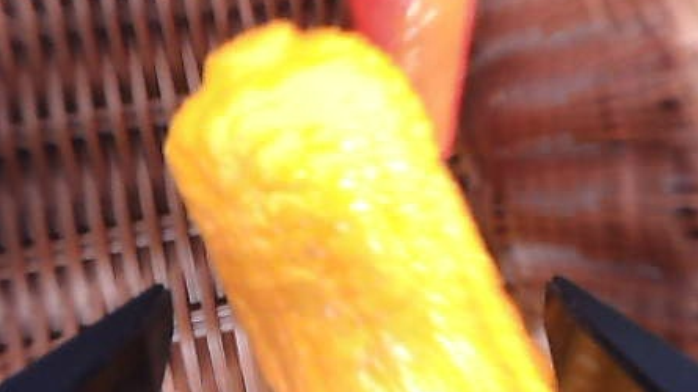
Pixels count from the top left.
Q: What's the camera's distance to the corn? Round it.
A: Roughly 11 cm from the viewpoint.
